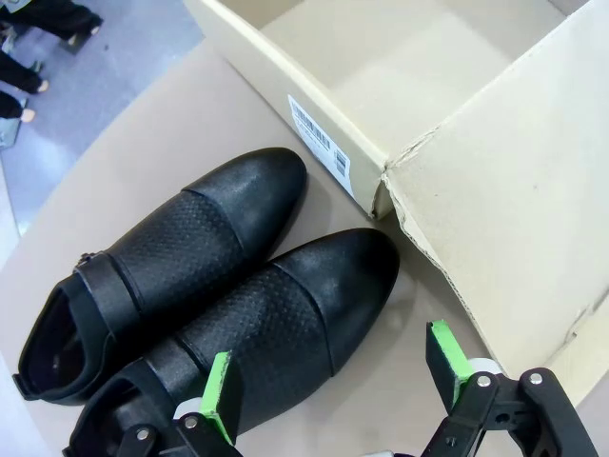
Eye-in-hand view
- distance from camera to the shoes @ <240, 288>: 213 millimeters
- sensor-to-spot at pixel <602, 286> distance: 209 millimeters
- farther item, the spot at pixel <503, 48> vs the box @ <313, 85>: the spot at pixel <503, 48>
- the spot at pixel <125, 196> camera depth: 291 millimeters
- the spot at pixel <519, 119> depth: 135 millimeters
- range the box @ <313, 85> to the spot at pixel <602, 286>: 275 millimeters
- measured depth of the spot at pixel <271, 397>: 198 millimeters
